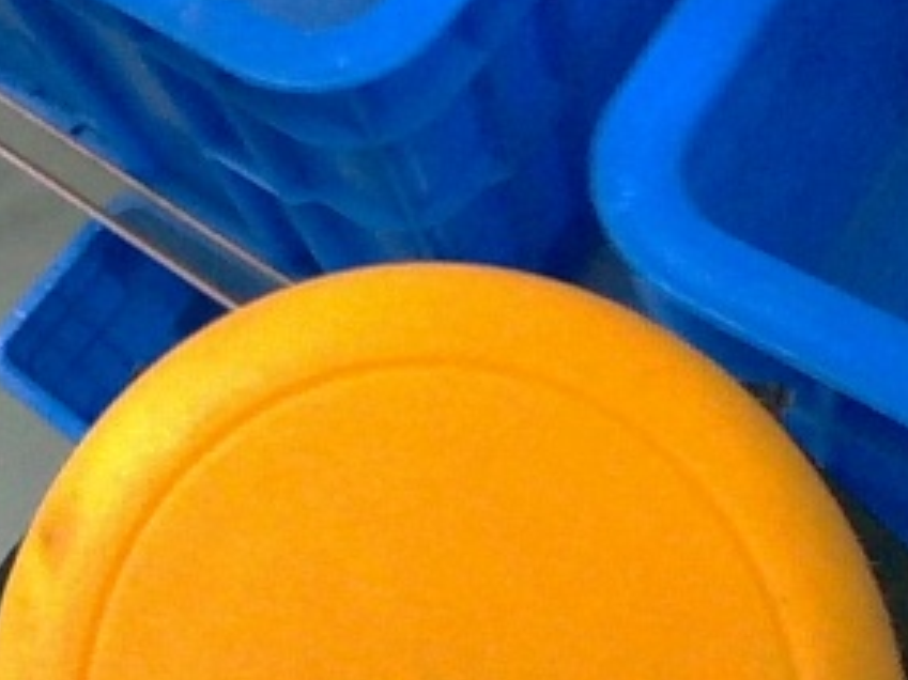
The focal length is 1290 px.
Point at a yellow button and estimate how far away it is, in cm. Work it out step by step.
Location: (454, 595)
Edge pixels: (11, 575), (871, 575)
Span in the image = 871 − 11 = 860 px
Physical span ≈ 4.3 cm
Depth = focal length × physical span / span in the image = 1290 × 4.3 / 860 = 6.5 cm
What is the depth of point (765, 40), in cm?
23.7
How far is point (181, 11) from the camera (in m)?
0.27
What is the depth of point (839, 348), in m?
0.19
